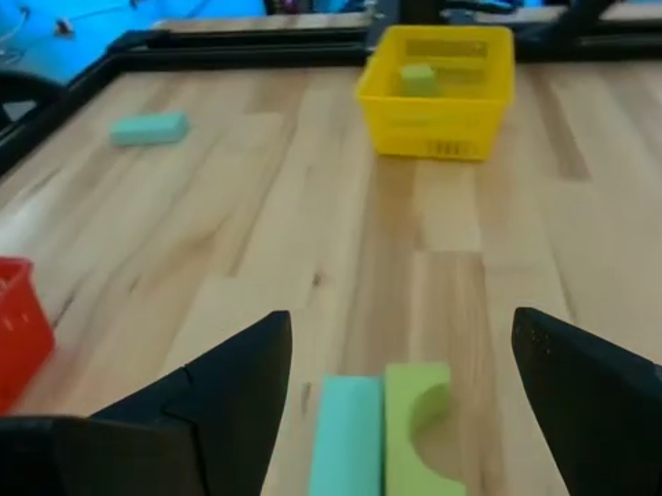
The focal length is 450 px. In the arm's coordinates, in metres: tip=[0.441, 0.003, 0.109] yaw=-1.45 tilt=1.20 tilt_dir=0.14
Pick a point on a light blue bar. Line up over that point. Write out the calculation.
Light blue bar: pixel (345, 434)
Where the gripper would land: (400, 474)
Gap right in the image: about -0.023 m
Gap up in the image: about 0.022 m
Image right, in the arm's axes = (cos(yaw), sin(yaw)) = (cos(-1.45), sin(-1.45)) = (0.121, -0.993)
Image up, in the arm's axes = (-sin(yaw), cos(yaw)) = (0.993, 0.121)
Move = gap right * image right + gap up * image up = -0.023 * (0.121, -0.993) + 0.022 * (0.993, 0.121) = (0.019, 0.026) m
Goal = tip + move = (0.441, 0.003) + (0.019, 0.026) = (0.460, 0.029) m
Length of the move = sqrt(0.019^2 + 0.026^2) = 0.032 m
Already lined up (within 0.02 m)? 0.032 >= 0.02, so no
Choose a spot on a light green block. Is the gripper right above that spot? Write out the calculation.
Light green block: pixel (414, 419)
Where the gripper would land: (400, 474)
Gap right in the image: about 0.007 m
Gap up in the image: about 0.023 m
Image right, in the arm's axes = (cos(yaw), sin(yaw)) = (cos(-1.45), sin(-1.45)) = (0.121, -0.993)
Image up, in the arm's axes = (-sin(yaw), cos(yaw)) = (0.993, 0.121)
Move = gap right * image right + gap up * image up = 0.007 * (0.121, -0.993) + 0.023 * (0.993, 0.121) = (0.024, -0.004) m
Goal = tip + move = (0.441, 0.003) + (0.024, -0.004) = (0.465, -0.001) m
Length of the move = sqrt(0.024^2 + (-0.004)^2) = 0.024 m
Lined up (within 0.02 m)? 0.024 >= 0.02, so no
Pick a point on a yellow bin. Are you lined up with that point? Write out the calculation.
Yellow bin: pixel (439, 69)
Where the gripper would land: (400, 474)
Gap right in the image: about 0.062 m
Gap up in the image: about 0.381 m
Image right, in the arm's axes = (cos(yaw), sin(yaw)) = (cos(-1.45), sin(-1.45)) = (0.121, -0.993)
Image up, in the arm's axes = (-sin(yaw), cos(yaw)) = (0.993, 0.121)
Move = gap right * image right + gap up * image up = 0.062 * (0.121, -0.993) + 0.381 * (0.993, 0.121) = (0.386, -0.015) m
Goal = tip + move = (0.441, 0.003) + (0.386, -0.015) = (0.827, -0.012) m
Length of the move = sqrt(0.386^2 + (-0.015)^2) = 0.386 m
Lined up (within 0.02 m)? 0.386 >= 0.02, so no
